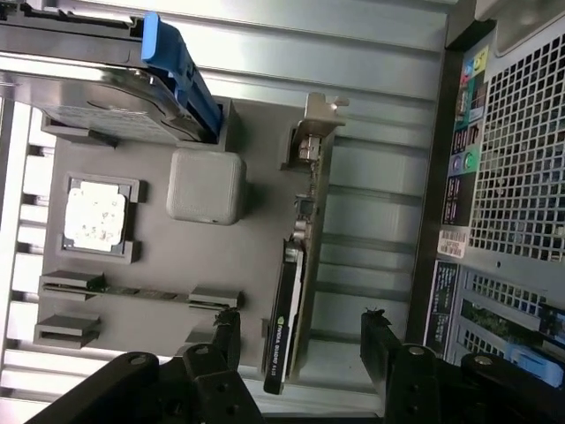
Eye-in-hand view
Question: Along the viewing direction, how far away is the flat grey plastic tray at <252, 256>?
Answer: 27.9 cm.

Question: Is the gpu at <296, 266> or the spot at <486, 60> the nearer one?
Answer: The gpu at <296, 266>.

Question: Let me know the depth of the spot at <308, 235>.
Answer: 19.9 cm.

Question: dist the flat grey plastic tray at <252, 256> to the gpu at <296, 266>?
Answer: 8.4 cm.

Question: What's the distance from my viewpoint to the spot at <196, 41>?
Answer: 28.0 cm.

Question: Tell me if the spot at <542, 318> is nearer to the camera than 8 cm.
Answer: No.

